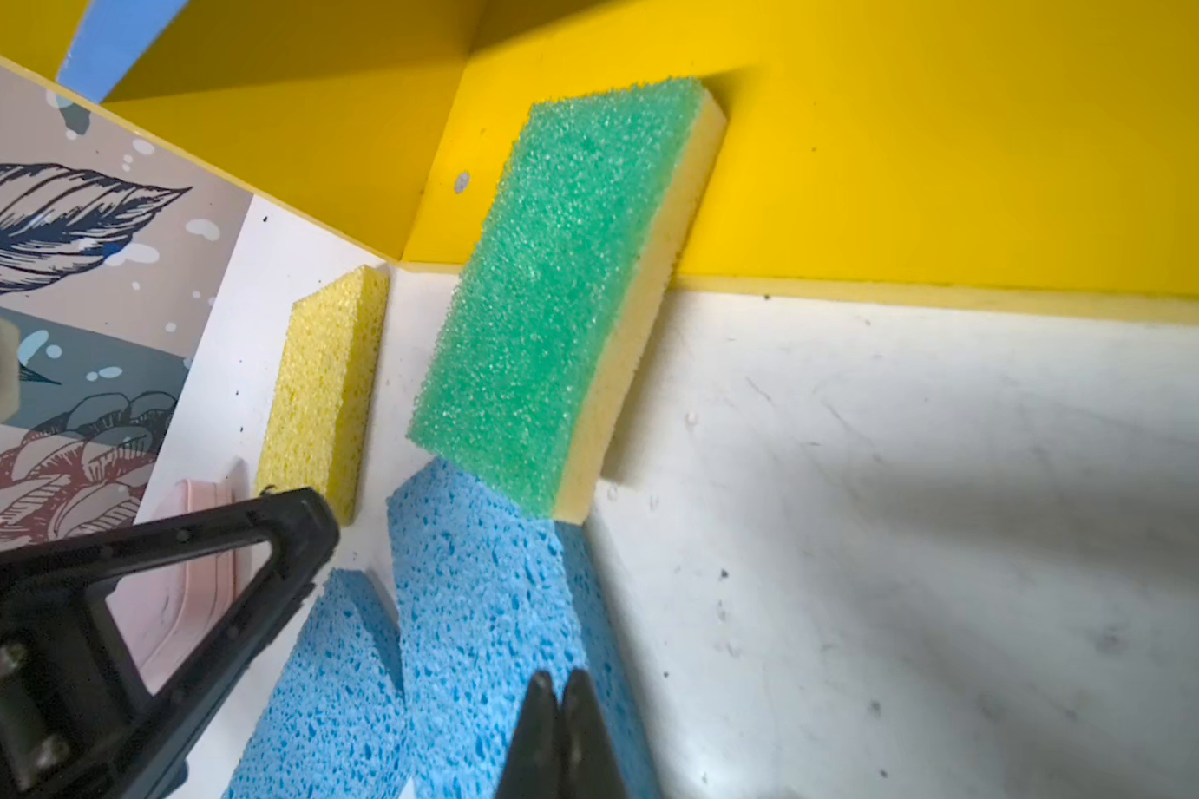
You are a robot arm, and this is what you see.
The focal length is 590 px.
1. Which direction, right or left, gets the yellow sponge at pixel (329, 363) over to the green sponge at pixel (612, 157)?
Right
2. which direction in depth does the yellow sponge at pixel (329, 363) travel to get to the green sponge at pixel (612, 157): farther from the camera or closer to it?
Closer
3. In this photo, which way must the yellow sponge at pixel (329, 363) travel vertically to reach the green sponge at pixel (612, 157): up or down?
Up
